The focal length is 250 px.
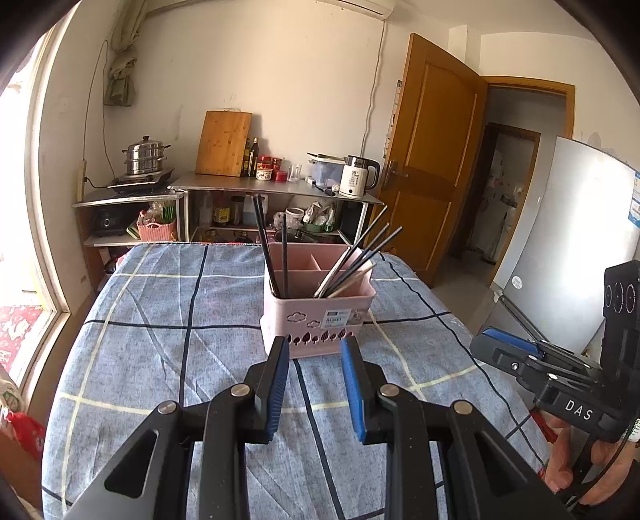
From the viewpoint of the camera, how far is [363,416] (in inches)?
2.78

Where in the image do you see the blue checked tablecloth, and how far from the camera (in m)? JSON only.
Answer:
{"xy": [159, 352], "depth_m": 0.297}

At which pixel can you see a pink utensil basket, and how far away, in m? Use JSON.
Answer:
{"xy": [317, 316], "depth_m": 0.327}

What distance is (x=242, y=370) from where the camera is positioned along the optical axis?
311mm

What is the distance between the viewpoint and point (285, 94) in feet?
4.200

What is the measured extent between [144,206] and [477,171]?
349.4 cm

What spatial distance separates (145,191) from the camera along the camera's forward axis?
3.273ft

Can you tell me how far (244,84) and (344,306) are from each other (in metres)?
1.636

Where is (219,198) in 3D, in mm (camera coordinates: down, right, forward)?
(-527, -632, 1440)

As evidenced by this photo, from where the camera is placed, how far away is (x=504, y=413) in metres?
0.282

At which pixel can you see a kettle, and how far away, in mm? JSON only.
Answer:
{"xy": [358, 182], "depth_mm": 1290}

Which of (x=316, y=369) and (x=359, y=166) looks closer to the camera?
(x=316, y=369)

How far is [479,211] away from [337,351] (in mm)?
3539

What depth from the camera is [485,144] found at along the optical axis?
225.4 centimetres

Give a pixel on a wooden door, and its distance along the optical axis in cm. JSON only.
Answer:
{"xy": [432, 160], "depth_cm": 140.8}

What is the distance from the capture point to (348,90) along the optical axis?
1342 mm

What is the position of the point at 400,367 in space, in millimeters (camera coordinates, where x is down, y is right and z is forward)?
(141, 134, 364)

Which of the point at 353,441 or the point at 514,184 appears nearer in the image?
the point at 353,441

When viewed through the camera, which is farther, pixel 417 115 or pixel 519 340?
pixel 417 115

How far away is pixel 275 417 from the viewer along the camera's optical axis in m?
0.075

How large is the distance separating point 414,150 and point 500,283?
205.0 centimetres
